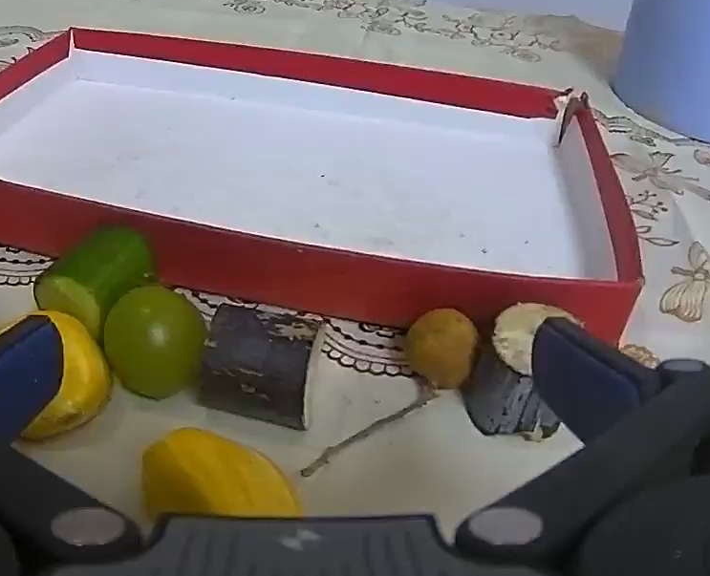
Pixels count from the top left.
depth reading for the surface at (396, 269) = 25 centimeters
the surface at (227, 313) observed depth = 22 centimeters
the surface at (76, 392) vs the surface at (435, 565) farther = the surface at (76, 392)
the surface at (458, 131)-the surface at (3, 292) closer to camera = the surface at (3, 292)
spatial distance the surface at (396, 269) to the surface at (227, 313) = 6 centimeters
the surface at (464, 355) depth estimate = 24 centimeters
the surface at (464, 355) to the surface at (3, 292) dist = 18 centimeters
